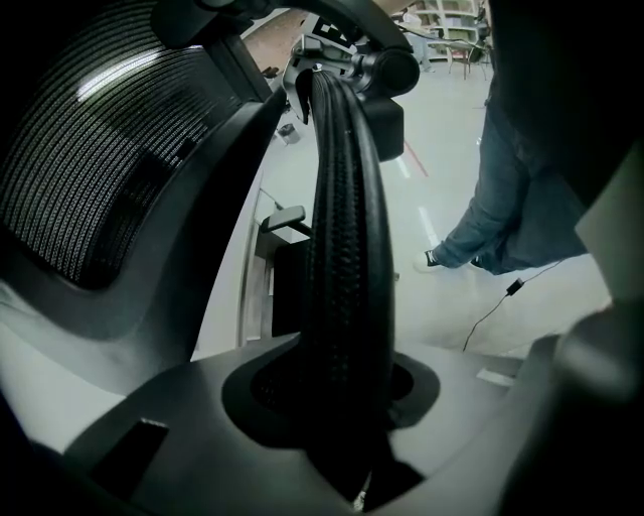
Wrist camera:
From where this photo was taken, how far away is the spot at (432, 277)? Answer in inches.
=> 34.9in
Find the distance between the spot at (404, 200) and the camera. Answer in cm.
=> 114.2cm
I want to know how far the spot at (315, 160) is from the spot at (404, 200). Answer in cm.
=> 127.2cm
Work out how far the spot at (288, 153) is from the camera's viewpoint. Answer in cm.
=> 214.2cm
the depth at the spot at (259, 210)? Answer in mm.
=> 763mm
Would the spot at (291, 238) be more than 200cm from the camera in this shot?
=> nope
